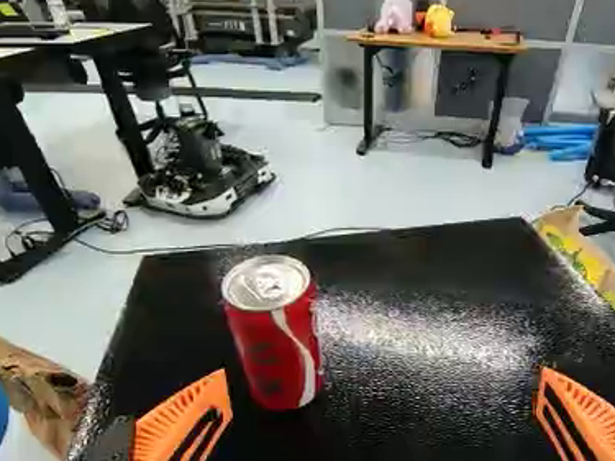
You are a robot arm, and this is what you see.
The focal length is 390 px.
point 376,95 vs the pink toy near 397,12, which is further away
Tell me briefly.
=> Farther: point 376,95
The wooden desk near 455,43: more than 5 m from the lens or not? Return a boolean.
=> false
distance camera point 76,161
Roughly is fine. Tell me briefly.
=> Looks like 3.0 m.
